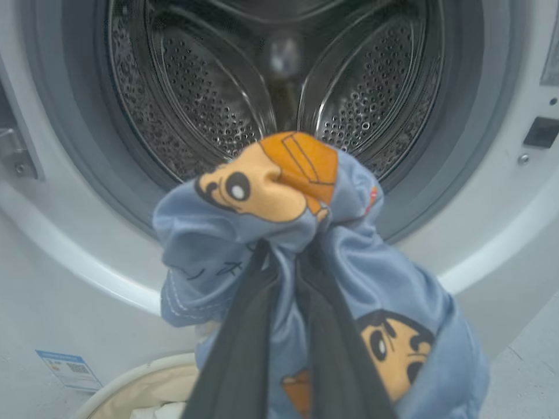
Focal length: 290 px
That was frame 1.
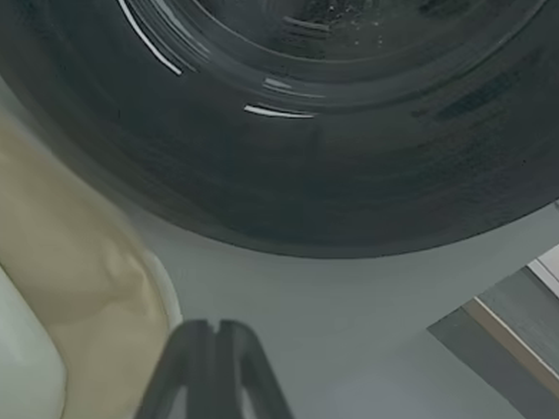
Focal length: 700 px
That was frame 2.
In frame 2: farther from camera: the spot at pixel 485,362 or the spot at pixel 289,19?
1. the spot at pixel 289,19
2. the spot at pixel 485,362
2. the spot at pixel 485,362
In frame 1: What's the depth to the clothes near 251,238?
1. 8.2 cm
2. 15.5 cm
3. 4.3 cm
1. 8.2 cm
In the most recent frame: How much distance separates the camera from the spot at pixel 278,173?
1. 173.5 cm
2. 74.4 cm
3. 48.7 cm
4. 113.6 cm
3. 48.7 cm
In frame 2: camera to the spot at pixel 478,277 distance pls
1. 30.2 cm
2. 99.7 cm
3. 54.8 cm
3. 54.8 cm
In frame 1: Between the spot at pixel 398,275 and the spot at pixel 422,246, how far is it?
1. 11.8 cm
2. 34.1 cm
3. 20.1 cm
3. 20.1 cm
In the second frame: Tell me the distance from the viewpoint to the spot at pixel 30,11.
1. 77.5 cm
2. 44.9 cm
2. 44.9 cm
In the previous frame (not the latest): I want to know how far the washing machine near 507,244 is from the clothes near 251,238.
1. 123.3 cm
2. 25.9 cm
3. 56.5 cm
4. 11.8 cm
2. 25.9 cm
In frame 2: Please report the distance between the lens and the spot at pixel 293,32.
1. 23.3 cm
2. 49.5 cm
2. 49.5 cm
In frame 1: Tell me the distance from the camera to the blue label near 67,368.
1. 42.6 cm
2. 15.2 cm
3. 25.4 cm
1. 42.6 cm
